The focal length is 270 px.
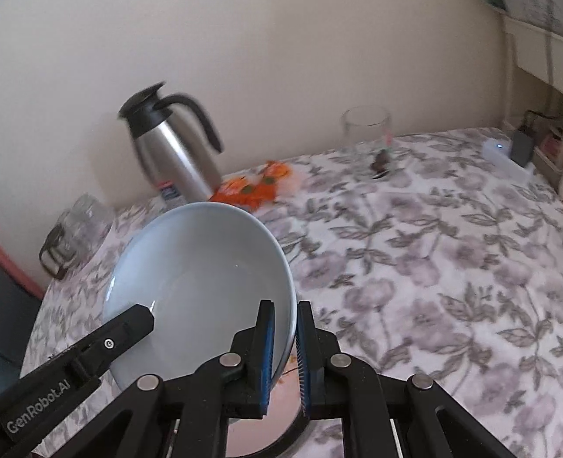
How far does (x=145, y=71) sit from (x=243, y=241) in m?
0.526

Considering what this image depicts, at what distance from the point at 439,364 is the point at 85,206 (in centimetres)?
81.5

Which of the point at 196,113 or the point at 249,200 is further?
the point at 249,200

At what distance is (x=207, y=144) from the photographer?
570mm

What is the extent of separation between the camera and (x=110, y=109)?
0.490m

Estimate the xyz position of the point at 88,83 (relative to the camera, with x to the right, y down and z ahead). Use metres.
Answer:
(-0.448, -0.344, 0.432)

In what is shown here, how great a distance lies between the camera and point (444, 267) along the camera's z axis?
30.2cm

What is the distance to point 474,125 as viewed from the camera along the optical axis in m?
0.491

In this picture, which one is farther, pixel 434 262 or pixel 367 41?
pixel 367 41

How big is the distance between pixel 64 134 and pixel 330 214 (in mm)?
713

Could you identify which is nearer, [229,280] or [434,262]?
[229,280]

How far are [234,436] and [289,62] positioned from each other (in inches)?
22.79

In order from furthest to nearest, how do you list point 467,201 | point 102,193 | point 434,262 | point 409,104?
point 102,193
point 409,104
point 467,201
point 434,262

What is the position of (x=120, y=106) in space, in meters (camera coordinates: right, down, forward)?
(-0.371, -0.285, 0.490)

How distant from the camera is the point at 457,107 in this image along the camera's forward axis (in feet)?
1.546

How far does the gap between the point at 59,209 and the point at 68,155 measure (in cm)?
25.2

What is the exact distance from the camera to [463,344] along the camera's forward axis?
9.07 inches

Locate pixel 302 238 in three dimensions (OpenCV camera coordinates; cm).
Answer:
(3.2, 1.4, 41.0)

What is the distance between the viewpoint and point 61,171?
59.2 centimetres

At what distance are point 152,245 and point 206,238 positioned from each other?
0.035m

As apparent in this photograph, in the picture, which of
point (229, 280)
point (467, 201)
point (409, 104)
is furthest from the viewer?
point (409, 104)

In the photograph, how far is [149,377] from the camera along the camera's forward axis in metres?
0.063

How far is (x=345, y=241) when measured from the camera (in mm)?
381
